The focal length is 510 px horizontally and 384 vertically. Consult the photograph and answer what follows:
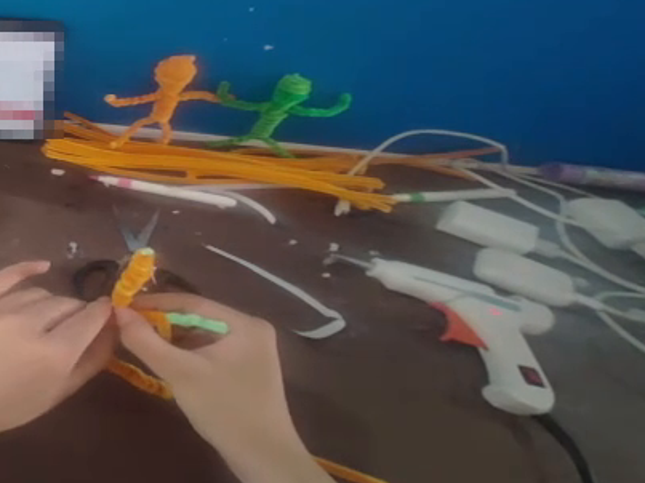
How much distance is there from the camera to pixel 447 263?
0.583m

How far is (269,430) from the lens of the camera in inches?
12.81

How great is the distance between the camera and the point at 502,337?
1.708 feet

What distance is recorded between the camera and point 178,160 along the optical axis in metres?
0.533

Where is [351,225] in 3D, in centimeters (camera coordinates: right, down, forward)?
(2.7, -1.8, 57.2)

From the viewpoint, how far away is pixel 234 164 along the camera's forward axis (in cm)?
55.8

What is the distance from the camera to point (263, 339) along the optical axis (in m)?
0.332

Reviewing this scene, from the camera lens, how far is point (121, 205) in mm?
473

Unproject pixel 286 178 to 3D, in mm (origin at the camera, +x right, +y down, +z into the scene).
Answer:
(-17, -73, 568)

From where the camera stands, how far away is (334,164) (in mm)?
614

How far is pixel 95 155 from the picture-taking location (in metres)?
0.487

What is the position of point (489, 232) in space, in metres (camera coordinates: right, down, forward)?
(0.120, -0.017, 0.615)
